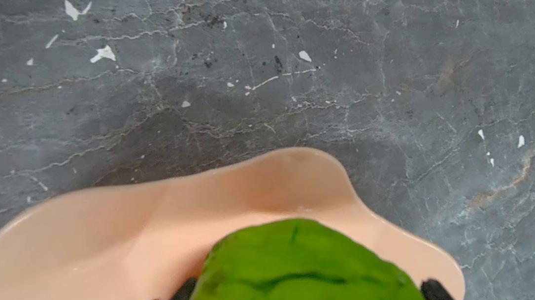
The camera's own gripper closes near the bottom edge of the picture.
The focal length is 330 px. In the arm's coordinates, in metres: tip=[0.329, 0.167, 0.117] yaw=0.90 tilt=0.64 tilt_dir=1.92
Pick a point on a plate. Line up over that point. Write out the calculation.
Plate: at (103, 249)
Going straight down, the gripper lands at: (310, 294)
Gap right in the image ≈ -0.063 m
Gap up in the image ≈ -0.001 m
Image right, in the arm's axes = (cos(yaw), sin(yaw)) = (cos(0.90), sin(0.90)) = (0.622, 0.783)
Image up, in the arm's axes = (-sin(yaw), cos(yaw)) = (-0.783, 0.622)
Move = gap right * image right + gap up * image up = -0.063 * (0.622, 0.783) + (-0.001) * (-0.783, 0.622) = (-0.038, -0.050) m
Target = tip + move = (0.329, 0.167) + (-0.038, -0.050) = (0.291, 0.117) m
Length of the move = sqrt((-0.038)^2 + (-0.050)^2) = 0.063 m
Lined up to begin with (within 0.02 m)? 0.063 >= 0.02, so no
